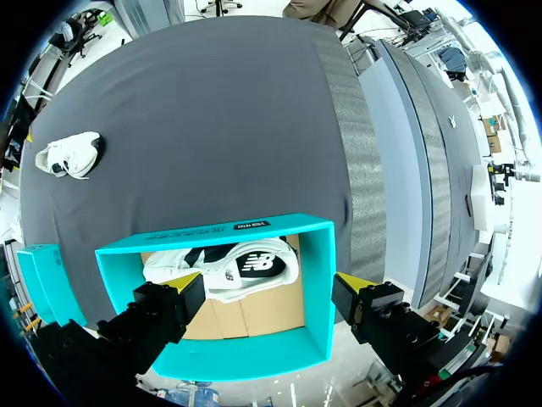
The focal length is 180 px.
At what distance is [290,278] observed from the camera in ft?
0.841

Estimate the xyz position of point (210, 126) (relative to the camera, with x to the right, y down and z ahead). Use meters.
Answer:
(-0.121, -0.167, 0.328)

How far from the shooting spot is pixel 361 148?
1.287 ft

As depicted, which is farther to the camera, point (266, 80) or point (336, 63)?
point (336, 63)

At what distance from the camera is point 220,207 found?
34.0cm

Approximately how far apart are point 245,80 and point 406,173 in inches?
27.56

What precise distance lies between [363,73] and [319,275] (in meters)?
0.975

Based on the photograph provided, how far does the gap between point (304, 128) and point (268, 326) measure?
46.5 centimetres

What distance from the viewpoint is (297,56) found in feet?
1.157

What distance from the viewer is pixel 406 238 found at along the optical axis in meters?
0.628

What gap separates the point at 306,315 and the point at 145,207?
438mm

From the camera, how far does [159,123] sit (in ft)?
1.005

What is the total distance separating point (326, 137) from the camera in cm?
37.2

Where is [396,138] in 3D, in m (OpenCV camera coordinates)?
(0.554, -0.301, 0.592)

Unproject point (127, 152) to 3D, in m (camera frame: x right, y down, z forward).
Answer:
(-0.321, -0.126, 0.295)

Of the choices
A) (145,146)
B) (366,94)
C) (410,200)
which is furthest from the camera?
(366,94)

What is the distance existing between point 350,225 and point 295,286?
0.189 m

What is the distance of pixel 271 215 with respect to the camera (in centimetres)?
35.7

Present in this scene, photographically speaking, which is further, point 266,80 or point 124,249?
point 266,80

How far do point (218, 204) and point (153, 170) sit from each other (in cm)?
16.3

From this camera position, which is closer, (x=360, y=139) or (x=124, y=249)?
(x=124, y=249)

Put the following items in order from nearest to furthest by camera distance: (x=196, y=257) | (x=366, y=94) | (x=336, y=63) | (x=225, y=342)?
(x=196, y=257), (x=225, y=342), (x=336, y=63), (x=366, y=94)

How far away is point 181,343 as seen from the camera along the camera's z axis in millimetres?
312
